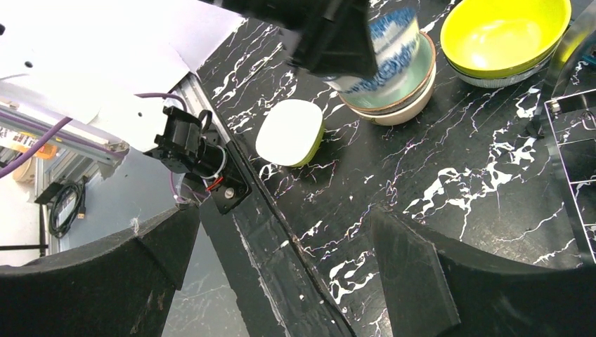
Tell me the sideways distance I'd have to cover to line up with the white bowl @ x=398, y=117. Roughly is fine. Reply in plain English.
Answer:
Measured sideways from the fingers, the position of the white bowl @ x=398, y=117 is 13 centimeters right.
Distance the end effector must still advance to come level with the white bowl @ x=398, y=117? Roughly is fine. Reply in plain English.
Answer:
The forward distance from the fingertips along the approach axis to the white bowl @ x=398, y=117 is 20 centimeters.
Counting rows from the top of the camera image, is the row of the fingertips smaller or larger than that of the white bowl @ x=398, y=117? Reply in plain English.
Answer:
The row number is larger for the fingertips.
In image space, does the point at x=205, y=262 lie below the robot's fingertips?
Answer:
Yes.
